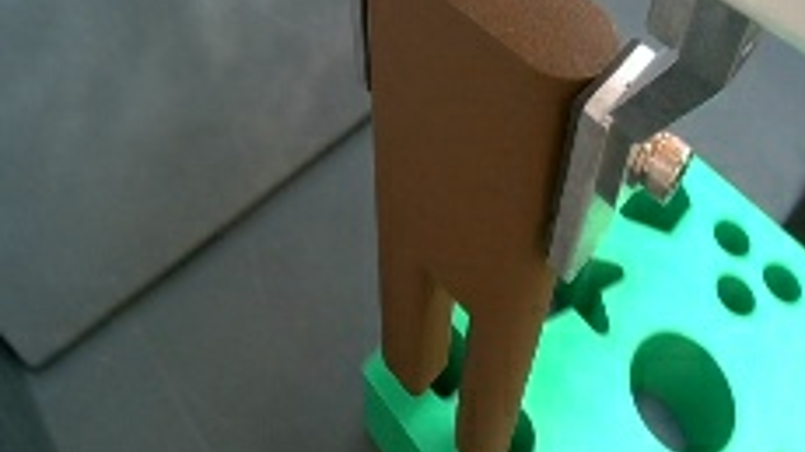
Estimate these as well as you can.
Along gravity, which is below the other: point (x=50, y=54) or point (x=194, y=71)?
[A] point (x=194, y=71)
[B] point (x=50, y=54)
A
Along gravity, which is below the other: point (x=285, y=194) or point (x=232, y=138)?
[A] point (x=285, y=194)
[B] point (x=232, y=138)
A
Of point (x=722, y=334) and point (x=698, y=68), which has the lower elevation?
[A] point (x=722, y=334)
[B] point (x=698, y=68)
A
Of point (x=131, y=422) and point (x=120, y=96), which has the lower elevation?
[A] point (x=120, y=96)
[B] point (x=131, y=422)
B
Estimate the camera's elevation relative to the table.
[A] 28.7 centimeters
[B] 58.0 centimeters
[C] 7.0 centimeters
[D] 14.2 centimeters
A
